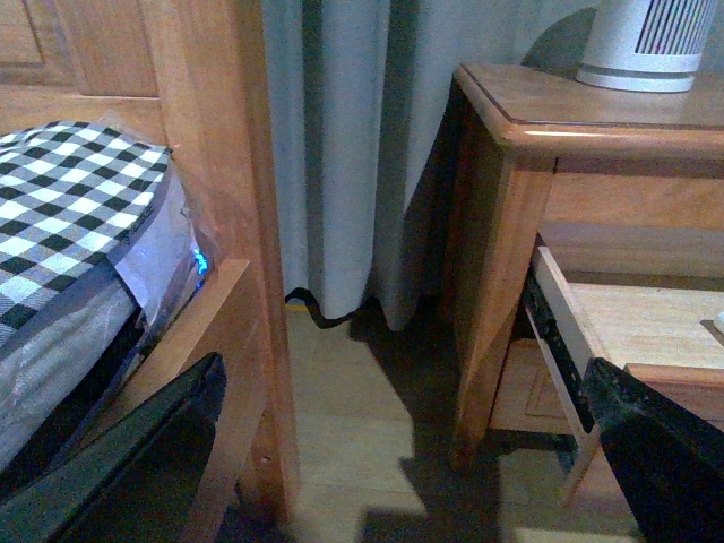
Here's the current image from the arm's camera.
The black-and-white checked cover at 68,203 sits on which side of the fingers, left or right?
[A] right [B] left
B
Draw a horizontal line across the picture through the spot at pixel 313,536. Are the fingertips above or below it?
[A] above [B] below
A
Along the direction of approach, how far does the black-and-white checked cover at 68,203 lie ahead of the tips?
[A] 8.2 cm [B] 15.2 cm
B
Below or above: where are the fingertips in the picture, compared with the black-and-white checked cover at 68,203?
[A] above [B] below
B
